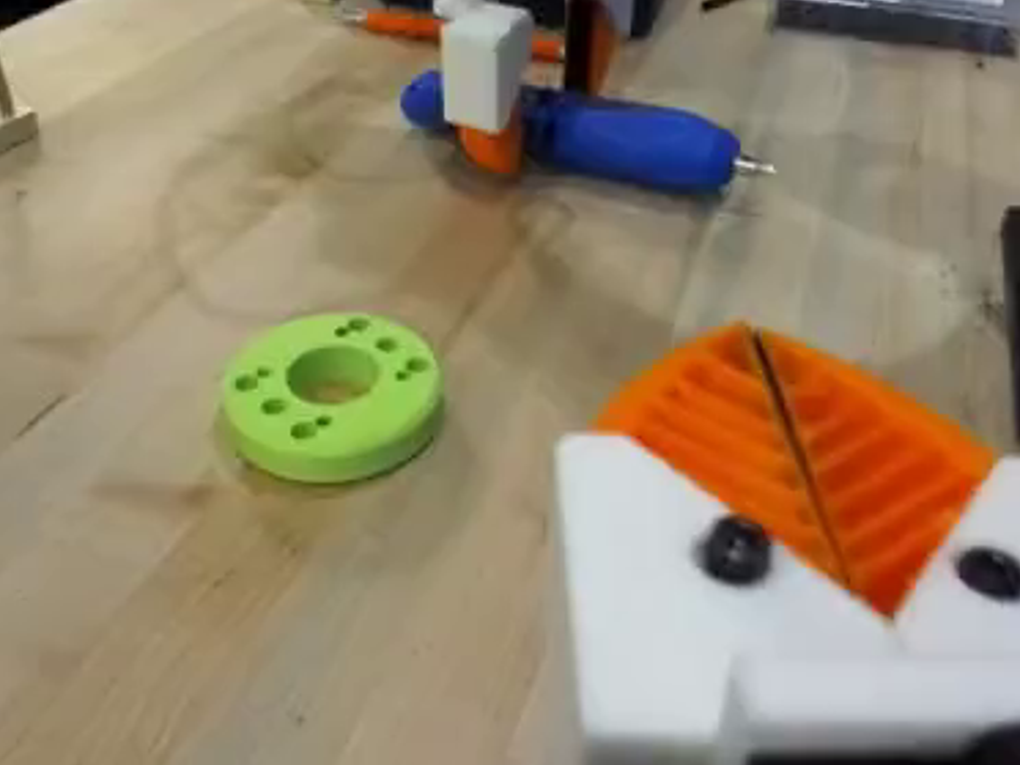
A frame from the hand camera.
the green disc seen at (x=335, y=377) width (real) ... 9 centimetres
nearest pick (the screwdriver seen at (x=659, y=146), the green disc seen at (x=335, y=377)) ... the green disc
